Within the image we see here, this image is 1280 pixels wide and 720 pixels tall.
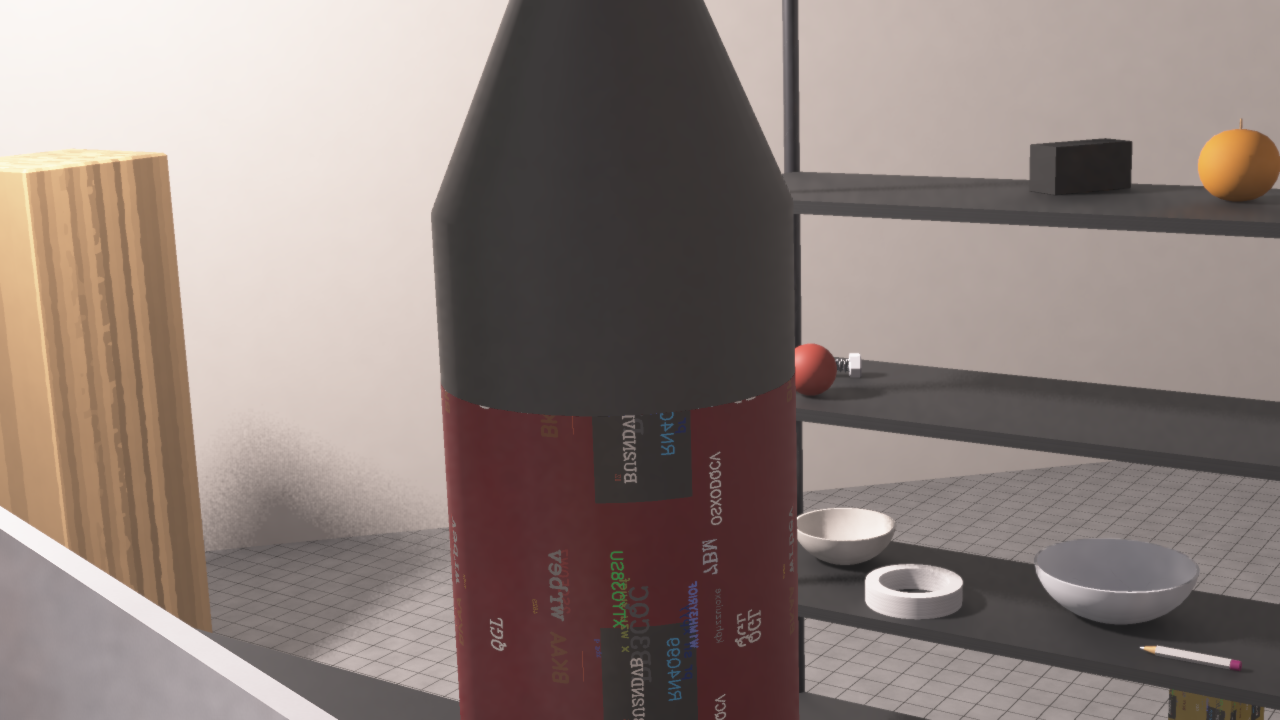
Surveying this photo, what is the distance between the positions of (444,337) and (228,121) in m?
3.06

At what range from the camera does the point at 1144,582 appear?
5.843ft

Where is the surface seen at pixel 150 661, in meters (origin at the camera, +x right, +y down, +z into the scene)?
(-0.126, 0.078, 0.423)

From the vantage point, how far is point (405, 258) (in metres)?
3.39

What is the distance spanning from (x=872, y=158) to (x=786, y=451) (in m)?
3.29

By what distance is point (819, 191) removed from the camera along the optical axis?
1760mm

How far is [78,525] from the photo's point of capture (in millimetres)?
2322

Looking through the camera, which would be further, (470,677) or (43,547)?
(43,547)

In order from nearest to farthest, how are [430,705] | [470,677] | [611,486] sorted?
[611,486] → [470,677] → [430,705]

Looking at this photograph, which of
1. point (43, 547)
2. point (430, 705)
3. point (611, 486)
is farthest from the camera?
point (430, 705)

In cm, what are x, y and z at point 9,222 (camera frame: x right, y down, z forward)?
(-85.8, -18.7, 223.6)

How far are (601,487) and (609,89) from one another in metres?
0.08

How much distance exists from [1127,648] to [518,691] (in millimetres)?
1426

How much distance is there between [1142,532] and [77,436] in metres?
2.11

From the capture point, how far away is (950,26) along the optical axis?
11.624ft

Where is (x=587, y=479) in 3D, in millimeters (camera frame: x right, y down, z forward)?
(-10, 23, 320)

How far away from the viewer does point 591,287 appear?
0.31 m

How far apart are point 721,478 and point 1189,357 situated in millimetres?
3738

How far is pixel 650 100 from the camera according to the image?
0.31 meters

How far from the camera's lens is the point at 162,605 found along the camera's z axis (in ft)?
8.08

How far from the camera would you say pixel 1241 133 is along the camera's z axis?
1.56 metres
